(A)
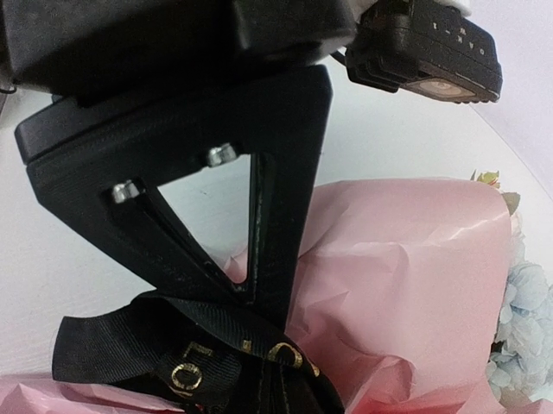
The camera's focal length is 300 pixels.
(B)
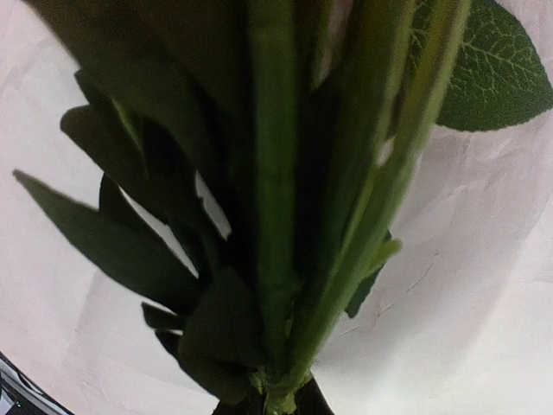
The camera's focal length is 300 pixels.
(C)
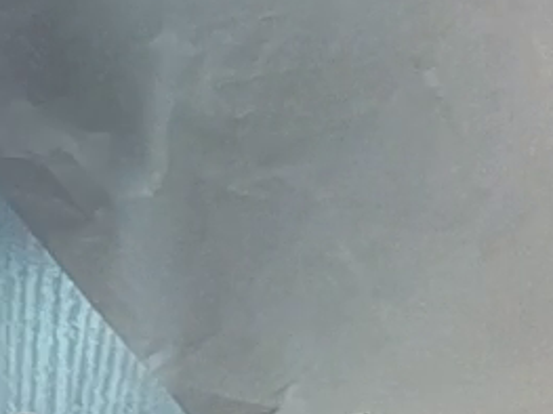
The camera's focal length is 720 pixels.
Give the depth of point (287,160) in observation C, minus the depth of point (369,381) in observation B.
83 millimetres
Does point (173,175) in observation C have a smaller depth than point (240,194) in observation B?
No
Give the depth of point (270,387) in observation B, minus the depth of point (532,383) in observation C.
-167 millimetres
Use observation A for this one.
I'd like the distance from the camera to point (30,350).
136 millimetres
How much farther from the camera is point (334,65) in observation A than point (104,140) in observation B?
334 millimetres
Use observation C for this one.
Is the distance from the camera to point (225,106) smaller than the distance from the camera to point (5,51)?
No
